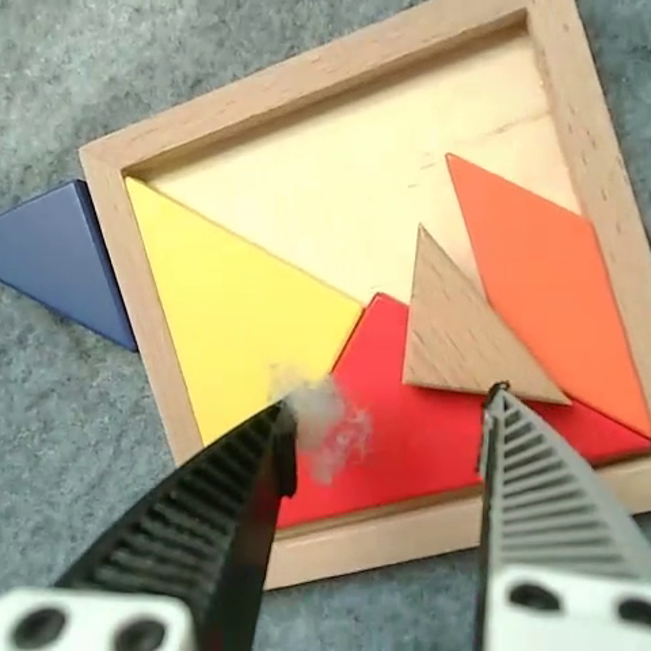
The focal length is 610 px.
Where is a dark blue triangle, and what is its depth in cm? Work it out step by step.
Location: (46, 251)
Edge pixels: (35, 300), (90, 201)
Apparent size = √((90 − 35)² + (300 − 201)²) = 113 px
True size ≈ 3.0 cm
Depth = focal length × true size / apparent size = 610 × 3.0 / 113 = 16.2 cm
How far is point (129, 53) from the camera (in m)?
0.162
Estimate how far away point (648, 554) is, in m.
0.082
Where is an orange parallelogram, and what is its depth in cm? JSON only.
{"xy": [549, 284], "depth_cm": 13.5}
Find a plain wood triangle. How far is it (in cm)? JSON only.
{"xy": [461, 334], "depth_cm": 13.7}
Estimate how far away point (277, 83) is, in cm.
14.4
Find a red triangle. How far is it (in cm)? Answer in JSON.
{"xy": [411, 455], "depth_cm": 14.1}
